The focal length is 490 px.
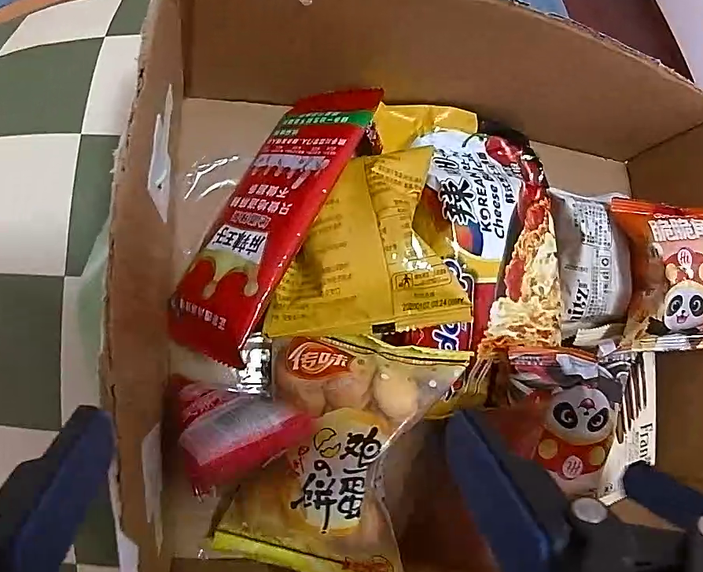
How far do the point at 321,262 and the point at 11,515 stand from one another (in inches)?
5.82

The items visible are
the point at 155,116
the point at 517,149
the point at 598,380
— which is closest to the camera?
the point at 155,116

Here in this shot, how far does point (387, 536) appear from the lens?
18.7 cm

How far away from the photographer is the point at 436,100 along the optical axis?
9.68 inches

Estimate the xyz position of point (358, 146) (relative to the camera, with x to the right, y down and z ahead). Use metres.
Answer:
(0.004, -0.062, 0.211)

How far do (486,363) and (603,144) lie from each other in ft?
0.61

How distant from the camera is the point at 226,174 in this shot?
0.749 feet

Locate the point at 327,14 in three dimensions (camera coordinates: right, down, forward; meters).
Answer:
(-0.006, -0.110, 0.175)

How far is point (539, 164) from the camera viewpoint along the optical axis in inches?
10.39

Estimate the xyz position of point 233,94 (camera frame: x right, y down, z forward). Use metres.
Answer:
(-0.058, -0.098, 0.227)

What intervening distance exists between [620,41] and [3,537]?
218.4cm

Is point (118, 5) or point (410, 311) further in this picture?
point (118, 5)

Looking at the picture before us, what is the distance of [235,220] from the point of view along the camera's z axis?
0.681ft

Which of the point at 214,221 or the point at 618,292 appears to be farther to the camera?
the point at 618,292

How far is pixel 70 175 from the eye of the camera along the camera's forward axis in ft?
0.66

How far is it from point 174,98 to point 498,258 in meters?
0.17

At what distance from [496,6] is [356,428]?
0.599 ft

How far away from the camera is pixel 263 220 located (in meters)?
0.20

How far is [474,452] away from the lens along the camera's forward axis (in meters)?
0.10

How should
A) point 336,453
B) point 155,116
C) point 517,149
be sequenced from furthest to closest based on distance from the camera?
point 517,149 → point 336,453 → point 155,116

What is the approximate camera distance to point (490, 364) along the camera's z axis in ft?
0.77

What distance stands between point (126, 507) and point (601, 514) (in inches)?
4.44
